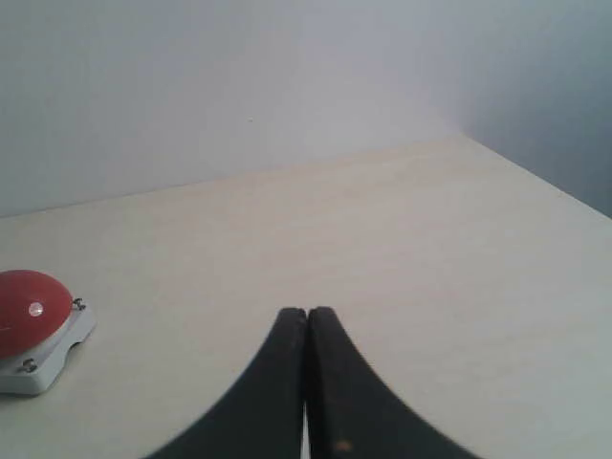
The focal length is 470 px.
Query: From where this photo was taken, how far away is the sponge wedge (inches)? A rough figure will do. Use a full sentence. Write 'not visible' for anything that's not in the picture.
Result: not visible
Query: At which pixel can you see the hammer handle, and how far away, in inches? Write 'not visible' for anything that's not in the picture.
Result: not visible
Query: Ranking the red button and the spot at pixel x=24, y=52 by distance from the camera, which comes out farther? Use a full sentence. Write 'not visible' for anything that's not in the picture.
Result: Of the red button and the spot at pixel x=24, y=52, the more distant from the viewpoint is the spot at pixel x=24, y=52.
